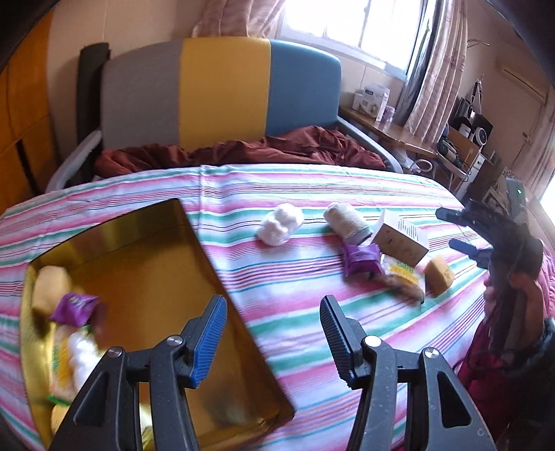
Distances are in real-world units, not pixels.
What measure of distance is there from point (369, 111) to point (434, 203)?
88.1 centimetres

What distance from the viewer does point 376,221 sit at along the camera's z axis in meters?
0.384

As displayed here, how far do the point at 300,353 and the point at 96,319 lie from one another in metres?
0.244

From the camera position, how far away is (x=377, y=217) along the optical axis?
395 mm

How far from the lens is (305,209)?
0.364m

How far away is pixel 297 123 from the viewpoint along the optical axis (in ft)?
2.862

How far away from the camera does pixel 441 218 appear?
0.221 m

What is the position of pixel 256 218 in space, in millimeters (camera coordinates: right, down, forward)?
(-25, -36, 325)

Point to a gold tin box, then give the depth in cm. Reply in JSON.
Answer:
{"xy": [146, 264], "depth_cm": 24.4}

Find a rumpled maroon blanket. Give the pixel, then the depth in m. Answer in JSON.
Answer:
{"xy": [243, 149], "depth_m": 0.432}

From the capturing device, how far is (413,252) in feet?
0.973

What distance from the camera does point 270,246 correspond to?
29.3cm

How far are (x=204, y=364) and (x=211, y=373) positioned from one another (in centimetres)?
13.5

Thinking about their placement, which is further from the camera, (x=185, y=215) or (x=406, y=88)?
(x=406, y=88)

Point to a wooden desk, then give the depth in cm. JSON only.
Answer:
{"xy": [389, 132], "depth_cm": 92.3}

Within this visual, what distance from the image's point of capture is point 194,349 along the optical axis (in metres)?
0.070

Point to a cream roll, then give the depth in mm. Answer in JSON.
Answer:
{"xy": [343, 217], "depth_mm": 308}

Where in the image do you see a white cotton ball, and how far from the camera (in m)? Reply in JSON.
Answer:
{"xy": [279, 224], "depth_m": 0.283}

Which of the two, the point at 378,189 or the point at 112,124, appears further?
the point at 112,124

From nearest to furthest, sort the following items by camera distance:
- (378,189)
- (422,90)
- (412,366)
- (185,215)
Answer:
1. (412,366)
2. (185,215)
3. (378,189)
4. (422,90)

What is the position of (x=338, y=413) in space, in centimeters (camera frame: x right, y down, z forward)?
(6.6, 17.4, 15.9)

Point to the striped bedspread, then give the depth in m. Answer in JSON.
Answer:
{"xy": [295, 295], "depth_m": 0.248}

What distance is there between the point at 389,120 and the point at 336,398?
5.283 ft
